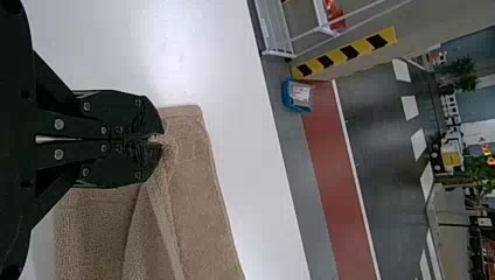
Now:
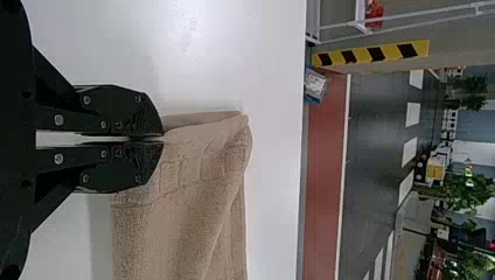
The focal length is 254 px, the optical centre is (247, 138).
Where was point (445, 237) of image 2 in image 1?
[488, 224]
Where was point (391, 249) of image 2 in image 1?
[433, 248]
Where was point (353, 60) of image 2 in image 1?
[330, 63]
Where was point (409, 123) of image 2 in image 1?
[409, 116]
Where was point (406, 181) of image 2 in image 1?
[426, 174]
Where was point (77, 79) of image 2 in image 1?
hidden
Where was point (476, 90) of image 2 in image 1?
[465, 71]
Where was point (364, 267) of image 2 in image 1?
[410, 273]
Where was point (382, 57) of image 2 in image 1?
[356, 53]
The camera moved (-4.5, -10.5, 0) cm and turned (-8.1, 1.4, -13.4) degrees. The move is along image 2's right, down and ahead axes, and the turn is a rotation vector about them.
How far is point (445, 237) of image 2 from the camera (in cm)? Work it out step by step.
Same point in image 1: (488, 224)
Lens distortion: small
Without the rotation = (488, 224) rotated by (8.1, -1.4, 13.4) degrees = (445, 233)
Parallax in y = 233 − 237 = -4 px, too small to triangulate
Depth ≈ 1091.6 cm
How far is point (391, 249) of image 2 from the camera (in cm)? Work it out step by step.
Same point in image 1: (433, 248)
Lens distortion: small
Without the rotation = (433, 248) rotated by (8.1, -1.4, 13.4) degrees = (389, 242)
Parallax in y = 242 − 249 = -7 px, too small to triangulate
Depth ≈ 562.9 cm
